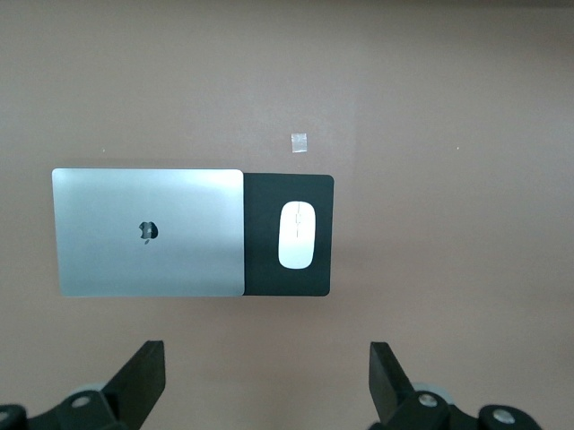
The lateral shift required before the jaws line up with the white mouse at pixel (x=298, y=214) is 2.3 cm to the right.
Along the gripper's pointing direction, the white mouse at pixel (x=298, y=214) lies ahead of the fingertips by 41.8 cm.
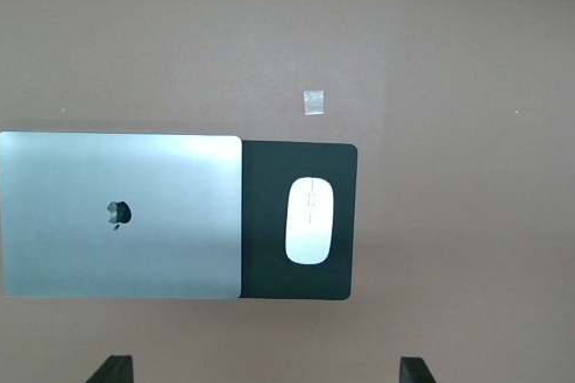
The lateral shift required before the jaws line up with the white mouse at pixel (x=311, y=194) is 3.0 cm to the right.
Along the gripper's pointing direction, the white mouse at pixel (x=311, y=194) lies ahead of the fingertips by 42.4 cm.
